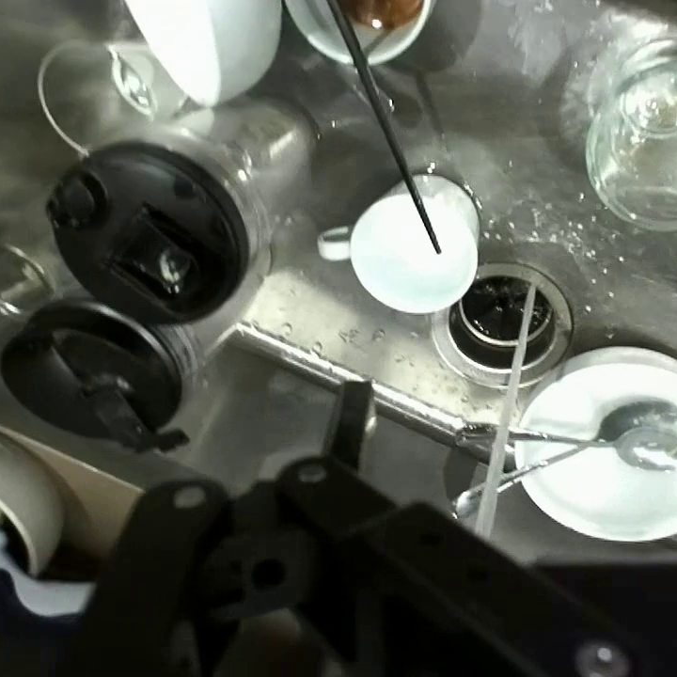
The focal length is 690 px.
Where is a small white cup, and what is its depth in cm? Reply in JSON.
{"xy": [417, 278], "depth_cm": 48.1}
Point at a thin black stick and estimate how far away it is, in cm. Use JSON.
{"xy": [396, 147], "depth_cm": 42.9}
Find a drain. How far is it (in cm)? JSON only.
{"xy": [475, 330], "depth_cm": 59.5}
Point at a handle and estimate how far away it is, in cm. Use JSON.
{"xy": [333, 238], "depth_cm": 49.0}
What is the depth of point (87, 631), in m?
0.082
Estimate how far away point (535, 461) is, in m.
0.545
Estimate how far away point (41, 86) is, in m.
0.434
